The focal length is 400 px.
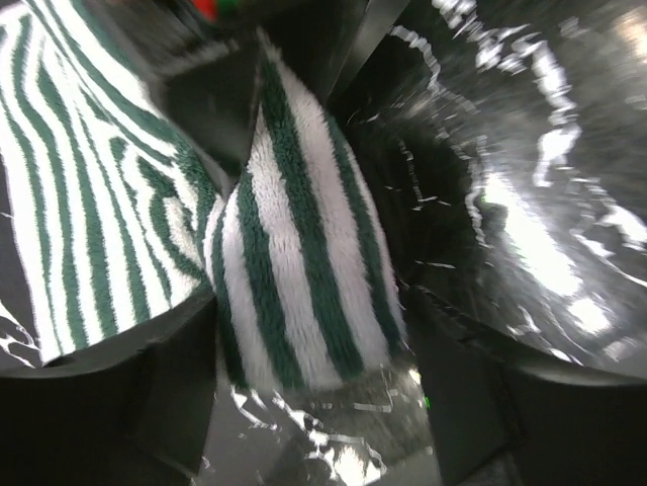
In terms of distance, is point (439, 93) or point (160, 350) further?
point (439, 93)

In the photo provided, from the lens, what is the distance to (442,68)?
0.486 ft

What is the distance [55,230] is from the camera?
0.18m

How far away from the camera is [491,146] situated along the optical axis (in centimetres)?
14.8

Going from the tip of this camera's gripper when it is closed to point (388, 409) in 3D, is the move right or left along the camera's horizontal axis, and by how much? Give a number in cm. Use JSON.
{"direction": "right", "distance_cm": 3.1}

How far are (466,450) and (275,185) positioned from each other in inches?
3.20

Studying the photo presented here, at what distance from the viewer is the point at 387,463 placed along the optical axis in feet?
0.60

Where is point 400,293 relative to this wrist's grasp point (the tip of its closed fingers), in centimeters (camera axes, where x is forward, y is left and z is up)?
(1.8, -3.4, 0.0)

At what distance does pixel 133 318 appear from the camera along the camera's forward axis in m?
0.17

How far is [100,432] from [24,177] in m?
0.17

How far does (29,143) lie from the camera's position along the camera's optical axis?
0.602 feet

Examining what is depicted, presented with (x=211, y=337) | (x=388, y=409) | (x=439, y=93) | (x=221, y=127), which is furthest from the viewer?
(x=388, y=409)

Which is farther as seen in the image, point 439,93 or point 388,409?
point 388,409

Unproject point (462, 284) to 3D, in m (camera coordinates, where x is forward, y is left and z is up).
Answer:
(0.159, -0.056, -0.015)

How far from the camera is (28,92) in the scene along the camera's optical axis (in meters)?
0.18

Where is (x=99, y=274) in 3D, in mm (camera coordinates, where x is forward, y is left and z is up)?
(173, 100, -12)

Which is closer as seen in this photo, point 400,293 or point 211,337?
point 211,337

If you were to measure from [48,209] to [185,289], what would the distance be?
0.273 ft

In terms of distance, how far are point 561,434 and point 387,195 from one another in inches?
4.55

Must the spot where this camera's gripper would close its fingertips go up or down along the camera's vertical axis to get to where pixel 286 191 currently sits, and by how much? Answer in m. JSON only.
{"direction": "up", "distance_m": 0.034}

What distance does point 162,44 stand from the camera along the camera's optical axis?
5.8 centimetres

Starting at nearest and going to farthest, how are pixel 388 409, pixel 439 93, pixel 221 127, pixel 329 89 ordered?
pixel 221 127
pixel 329 89
pixel 439 93
pixel 388 409

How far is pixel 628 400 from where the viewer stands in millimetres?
45

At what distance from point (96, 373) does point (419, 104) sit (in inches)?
5.42

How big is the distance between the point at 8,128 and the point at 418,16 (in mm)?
193

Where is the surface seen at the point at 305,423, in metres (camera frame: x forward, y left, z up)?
(0.190, 0.009, -0.086)

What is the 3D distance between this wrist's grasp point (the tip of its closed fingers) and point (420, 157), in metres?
0.07
